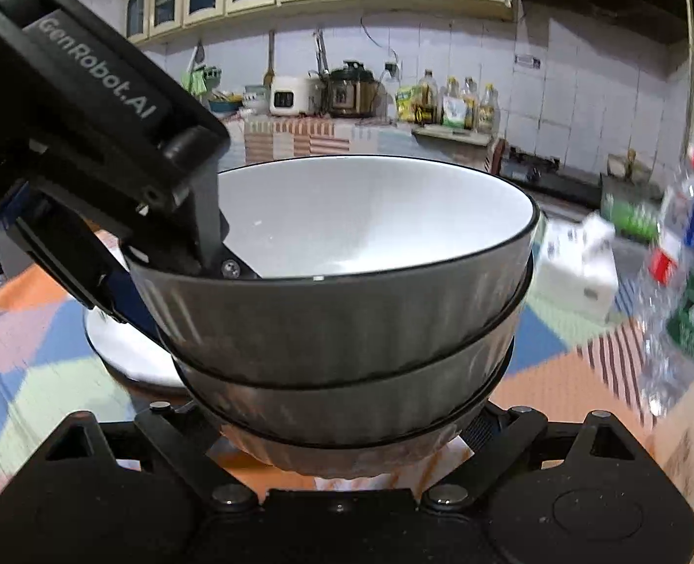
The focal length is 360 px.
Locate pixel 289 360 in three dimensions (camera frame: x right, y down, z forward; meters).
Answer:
(-0.010, 0.014, 0.062)

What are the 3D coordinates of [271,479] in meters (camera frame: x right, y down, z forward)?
(-0.043, 0.113, 0.185)

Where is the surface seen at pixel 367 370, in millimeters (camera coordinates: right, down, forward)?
(4, 16, 64)

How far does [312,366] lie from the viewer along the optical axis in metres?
0.063

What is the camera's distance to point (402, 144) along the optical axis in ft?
4.311

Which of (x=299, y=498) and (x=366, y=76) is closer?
(x=299, y=498)

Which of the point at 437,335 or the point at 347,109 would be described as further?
the point at 347,109

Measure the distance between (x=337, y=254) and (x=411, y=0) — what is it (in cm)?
165.4

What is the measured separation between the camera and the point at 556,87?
4.223 feet

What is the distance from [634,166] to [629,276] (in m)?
1.095

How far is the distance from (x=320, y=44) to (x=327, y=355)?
2033 mm

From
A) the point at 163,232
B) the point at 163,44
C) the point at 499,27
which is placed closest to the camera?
the point at 163,232

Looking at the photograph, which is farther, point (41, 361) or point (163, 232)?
point (41, 361)

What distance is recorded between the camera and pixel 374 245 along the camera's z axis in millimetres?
151

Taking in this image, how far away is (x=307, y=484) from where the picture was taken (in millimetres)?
179

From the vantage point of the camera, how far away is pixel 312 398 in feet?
0.216

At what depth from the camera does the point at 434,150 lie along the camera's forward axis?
1271 mm

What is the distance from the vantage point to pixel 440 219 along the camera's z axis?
0.135 m

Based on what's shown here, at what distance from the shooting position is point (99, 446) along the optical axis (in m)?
0.059

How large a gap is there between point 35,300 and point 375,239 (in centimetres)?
43.6

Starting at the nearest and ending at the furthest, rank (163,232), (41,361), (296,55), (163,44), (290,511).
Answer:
(290,511)
(163,232)
(41,361)
(296,55)
(163,44)
